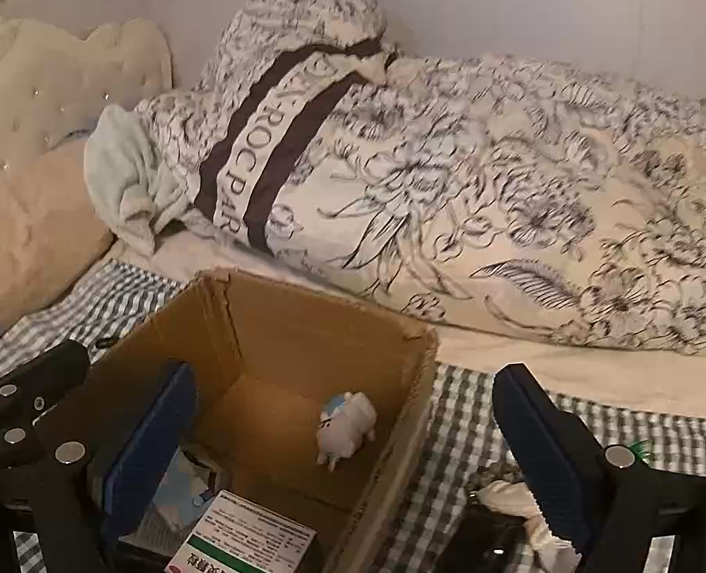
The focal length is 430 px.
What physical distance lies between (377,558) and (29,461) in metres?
0.312

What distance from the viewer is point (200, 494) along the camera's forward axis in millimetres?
314

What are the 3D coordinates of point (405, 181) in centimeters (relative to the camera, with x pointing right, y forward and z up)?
(6.4, 50.5, 12.5)

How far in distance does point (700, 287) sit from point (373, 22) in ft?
2.574

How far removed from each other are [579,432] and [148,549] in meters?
0.323

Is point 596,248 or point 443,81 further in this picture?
point 443,81

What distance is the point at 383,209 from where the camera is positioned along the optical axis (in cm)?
50.2

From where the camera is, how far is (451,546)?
300mm

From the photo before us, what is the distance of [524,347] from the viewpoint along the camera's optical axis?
501 millimetres

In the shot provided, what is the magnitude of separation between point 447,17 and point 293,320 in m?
1.003

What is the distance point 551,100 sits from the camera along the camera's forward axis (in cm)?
58.8

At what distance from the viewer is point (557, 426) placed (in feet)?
0.287

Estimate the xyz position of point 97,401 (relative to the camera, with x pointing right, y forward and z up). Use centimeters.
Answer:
(-20.2, 29.3, -9.6)

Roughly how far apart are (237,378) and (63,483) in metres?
0.414

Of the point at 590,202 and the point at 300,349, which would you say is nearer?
the point at 300,349

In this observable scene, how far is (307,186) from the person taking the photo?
523 millimetres

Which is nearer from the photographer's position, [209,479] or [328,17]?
[209,479]

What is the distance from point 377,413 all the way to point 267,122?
38.5 centimetres

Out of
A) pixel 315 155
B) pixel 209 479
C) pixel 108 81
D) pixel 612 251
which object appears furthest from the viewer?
pixel 108 81

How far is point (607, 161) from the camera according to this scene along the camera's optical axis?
0.552m

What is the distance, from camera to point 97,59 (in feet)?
3.784

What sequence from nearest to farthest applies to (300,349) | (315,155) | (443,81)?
(300,349) → (315,155) → (443,81)

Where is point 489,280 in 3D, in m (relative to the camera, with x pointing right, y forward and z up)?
(0.155, 0.477, 0.005)
